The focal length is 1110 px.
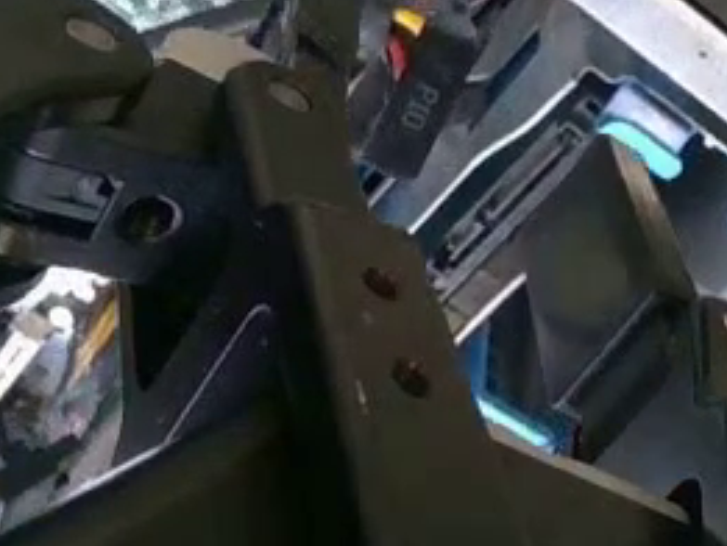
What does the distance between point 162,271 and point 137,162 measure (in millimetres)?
12

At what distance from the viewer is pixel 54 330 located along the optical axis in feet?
1.352

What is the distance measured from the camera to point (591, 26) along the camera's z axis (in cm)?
19.7

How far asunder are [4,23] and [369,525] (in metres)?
0.059

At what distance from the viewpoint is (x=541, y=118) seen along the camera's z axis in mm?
202

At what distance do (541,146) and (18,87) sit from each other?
4.97 inches

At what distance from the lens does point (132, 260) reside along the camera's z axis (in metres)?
0.107

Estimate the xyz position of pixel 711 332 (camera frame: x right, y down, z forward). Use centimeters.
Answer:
(3.6, 0.6, 11.5)

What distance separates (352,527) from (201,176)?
46 millimetres

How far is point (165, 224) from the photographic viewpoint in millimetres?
108

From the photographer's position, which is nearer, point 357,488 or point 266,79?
point 357,488

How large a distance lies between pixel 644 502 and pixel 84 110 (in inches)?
2.38

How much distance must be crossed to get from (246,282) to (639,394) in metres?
0.046

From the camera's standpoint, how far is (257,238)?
99 millimetres

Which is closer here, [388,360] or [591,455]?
[388,360]

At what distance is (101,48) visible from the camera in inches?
4.10

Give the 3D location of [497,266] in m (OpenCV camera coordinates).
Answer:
(0.027, -0.002, 0.219)

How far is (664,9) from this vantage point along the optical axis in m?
0.164

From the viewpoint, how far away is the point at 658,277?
125mm

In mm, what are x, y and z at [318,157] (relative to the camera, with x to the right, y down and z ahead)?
(-4, -11, 108)
